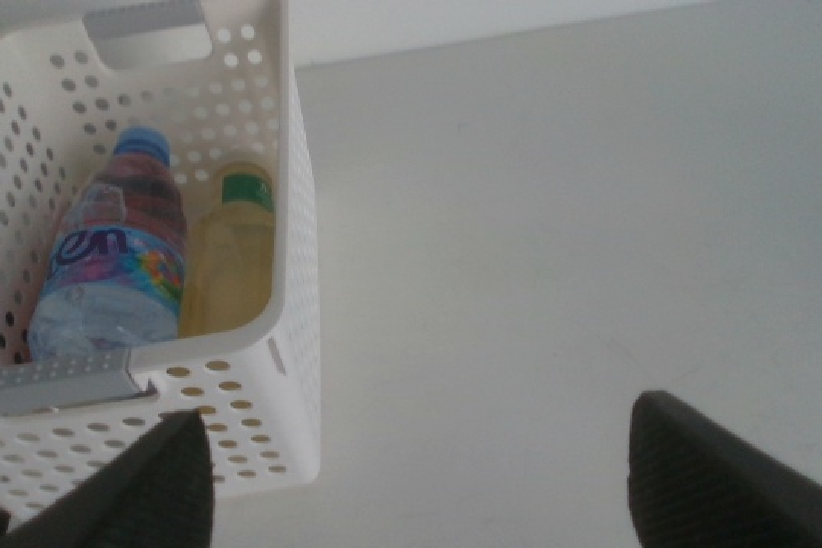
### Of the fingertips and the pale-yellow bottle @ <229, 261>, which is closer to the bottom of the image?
the fingertips

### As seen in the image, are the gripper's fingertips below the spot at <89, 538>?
no

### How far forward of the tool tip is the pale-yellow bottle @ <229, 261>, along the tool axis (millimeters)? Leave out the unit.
278

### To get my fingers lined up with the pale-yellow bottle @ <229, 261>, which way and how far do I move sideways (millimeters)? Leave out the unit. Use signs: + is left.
106

